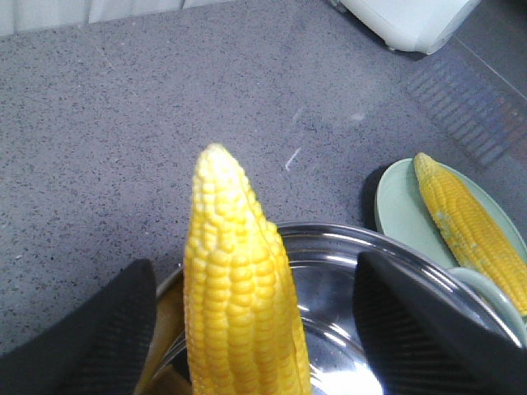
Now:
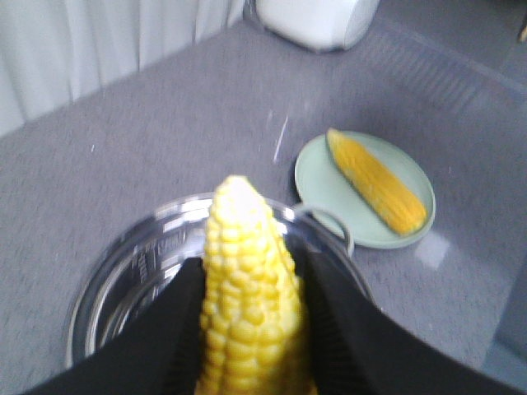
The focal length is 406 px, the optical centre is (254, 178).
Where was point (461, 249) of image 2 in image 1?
out of view
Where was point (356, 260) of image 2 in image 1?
hidden
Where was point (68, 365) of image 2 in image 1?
out of view
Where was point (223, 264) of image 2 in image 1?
moved
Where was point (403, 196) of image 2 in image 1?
[517, 267]
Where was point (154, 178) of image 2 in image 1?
[186, 160]
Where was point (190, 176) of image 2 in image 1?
hidden
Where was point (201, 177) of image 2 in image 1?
[249, 174]
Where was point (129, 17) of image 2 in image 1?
out of view
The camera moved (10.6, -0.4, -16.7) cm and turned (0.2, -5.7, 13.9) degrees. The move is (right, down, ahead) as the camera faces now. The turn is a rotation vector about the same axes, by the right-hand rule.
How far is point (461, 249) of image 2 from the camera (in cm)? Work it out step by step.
In image 1: out of view, so can't triangulate
Estimated depth: about 55.8 cm
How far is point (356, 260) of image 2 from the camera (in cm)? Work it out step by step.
In image 1: hidden, so can't triangulate
Estimated depth: about 51.7 cm
